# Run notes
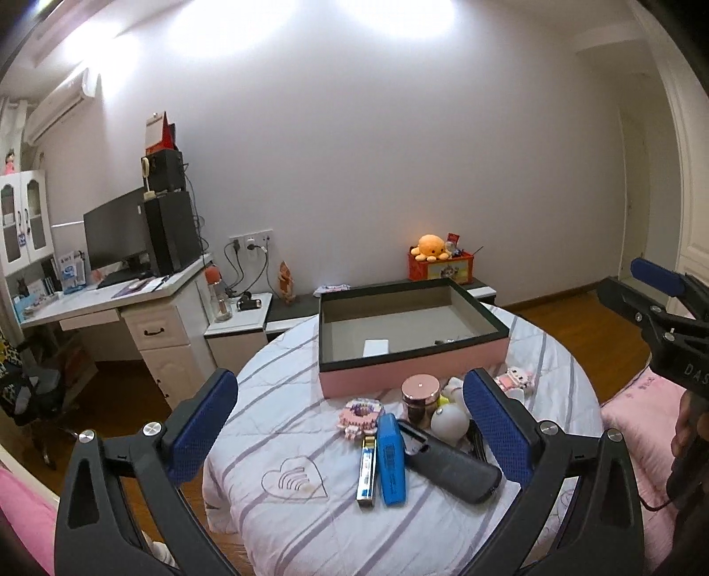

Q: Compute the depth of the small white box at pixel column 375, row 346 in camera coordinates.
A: approx. 16.3 in
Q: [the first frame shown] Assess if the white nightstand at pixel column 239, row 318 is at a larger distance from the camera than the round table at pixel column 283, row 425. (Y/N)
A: Y
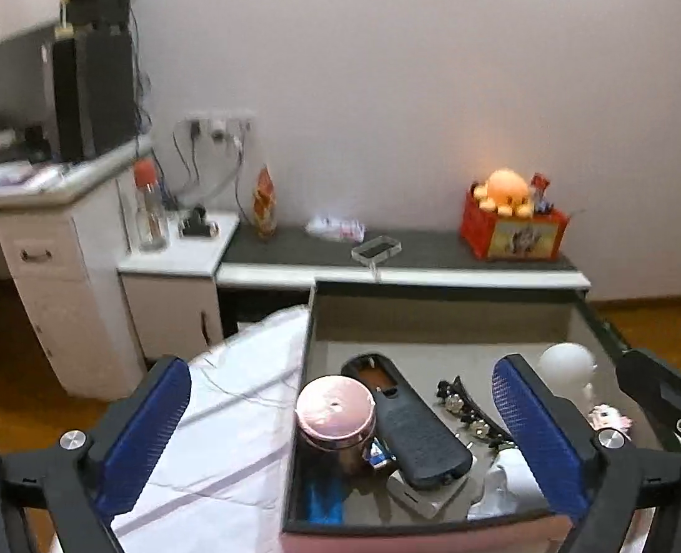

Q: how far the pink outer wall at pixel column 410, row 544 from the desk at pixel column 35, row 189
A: approx. 38.2 in
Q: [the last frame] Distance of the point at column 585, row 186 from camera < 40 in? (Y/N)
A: N
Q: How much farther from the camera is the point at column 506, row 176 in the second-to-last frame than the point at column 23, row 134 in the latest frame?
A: 18.1 in
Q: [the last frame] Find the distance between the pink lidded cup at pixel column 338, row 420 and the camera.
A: approx. 8.1 in
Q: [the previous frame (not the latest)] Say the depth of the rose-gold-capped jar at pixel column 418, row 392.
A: approx. 11.1 in
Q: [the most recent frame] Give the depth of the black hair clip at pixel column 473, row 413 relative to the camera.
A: approx. 10.8 in
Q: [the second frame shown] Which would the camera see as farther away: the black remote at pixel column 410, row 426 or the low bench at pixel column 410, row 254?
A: the low bench
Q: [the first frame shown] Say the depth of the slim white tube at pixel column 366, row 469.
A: approx. 9.0 in
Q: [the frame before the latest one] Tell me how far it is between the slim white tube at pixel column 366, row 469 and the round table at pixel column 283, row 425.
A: approx. 4.9 in
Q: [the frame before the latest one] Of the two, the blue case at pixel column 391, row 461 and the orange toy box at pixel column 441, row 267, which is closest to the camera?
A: the blue case
